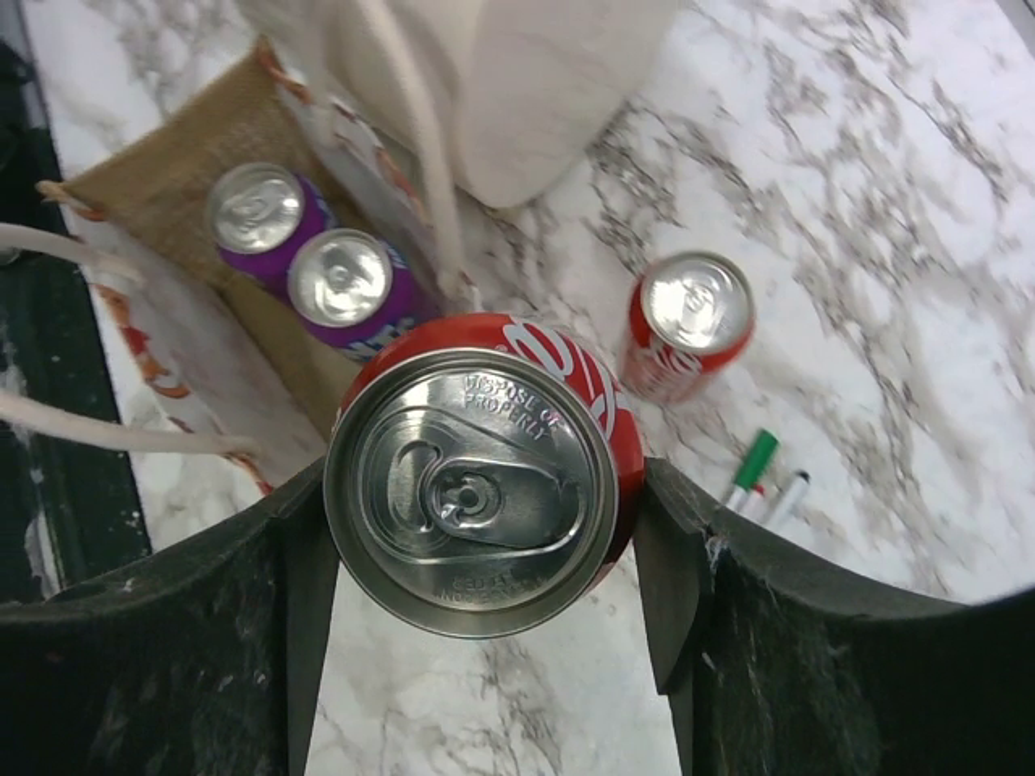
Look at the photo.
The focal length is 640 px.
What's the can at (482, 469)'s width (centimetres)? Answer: 6.1cm
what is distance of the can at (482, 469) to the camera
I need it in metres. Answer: 0.116m
